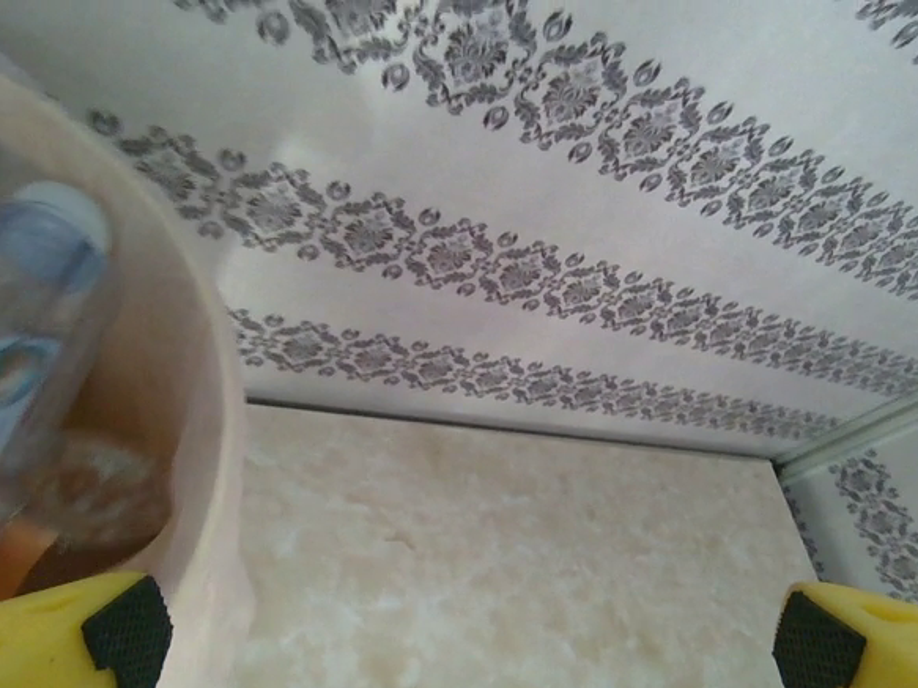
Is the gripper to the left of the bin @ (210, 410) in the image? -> No
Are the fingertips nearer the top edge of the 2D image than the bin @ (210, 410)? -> No
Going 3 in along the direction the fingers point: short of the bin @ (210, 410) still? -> Yes
